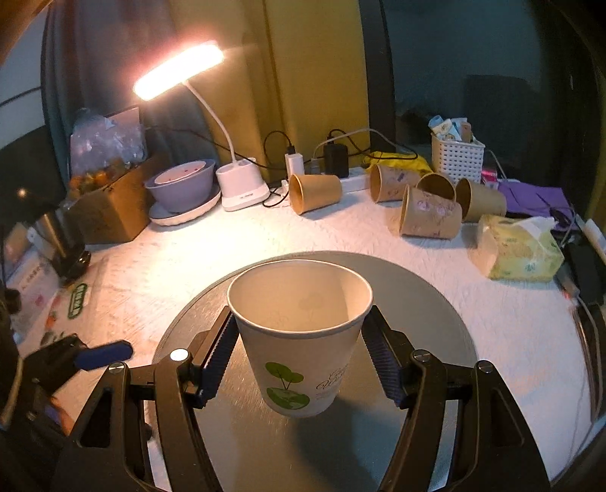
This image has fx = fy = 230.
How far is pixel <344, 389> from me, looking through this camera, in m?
0.158 meters.
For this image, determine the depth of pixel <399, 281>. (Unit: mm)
243 millimeters.
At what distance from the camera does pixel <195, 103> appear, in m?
0.388 meters.
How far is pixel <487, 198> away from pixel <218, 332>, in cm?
38.6 centimeters.
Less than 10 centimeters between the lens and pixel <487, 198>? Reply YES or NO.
NO.
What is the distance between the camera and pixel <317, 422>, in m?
0.138 meters.
